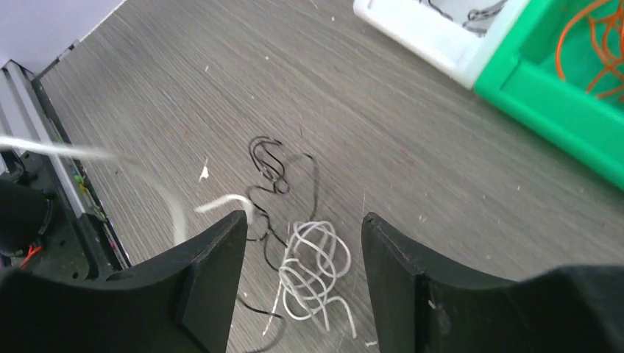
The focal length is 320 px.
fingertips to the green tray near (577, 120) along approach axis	5 centimetres
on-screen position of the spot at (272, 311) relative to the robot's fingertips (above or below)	below
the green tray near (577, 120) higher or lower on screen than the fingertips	higher
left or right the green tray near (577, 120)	right
